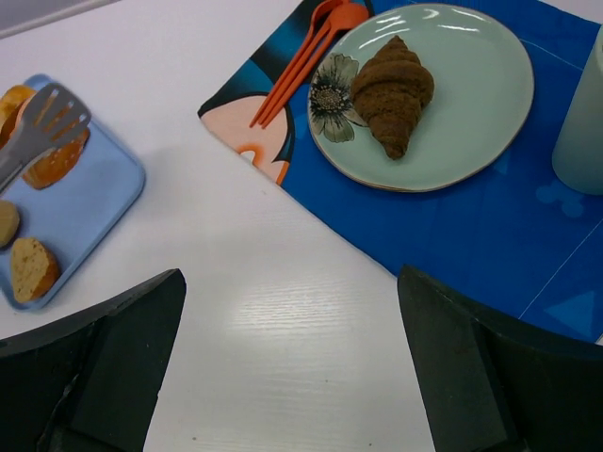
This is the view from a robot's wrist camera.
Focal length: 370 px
- Robot, how far forward along the gripper's pointing direction is the croissant at <392, 88> from your fingertips?
a. 21.1 cm b. 3.7 cm c. 6.6 cm d. 11.8 cm
- a
- Tell me the sideways distance I'd have to cover to line up with the plate at <478, 63>.
a. 16.6 cm to the right b. 16.6 cm to the left
- a
- How far must the end effector move forward until its tips are level with the tray at <70, 216>?
a. 10.8 cm b. 88.3 cm c. 21.8 cm d. 43.9 cm
- c
- How far left or right should I steer the arm to line up with the cup at <578, 148>?
a. 19.5 cm to the right b. 19.5 cm to the left
- a
- How far does the tray at <70, 216> sit to either side of the jaws?
a. 27.5 cm to the right b. 27.5 cm to the left
- b
- What's the camera's distance to the cup at <578, 148>?
a. 11.5 cm b. 25.2 cm
- b
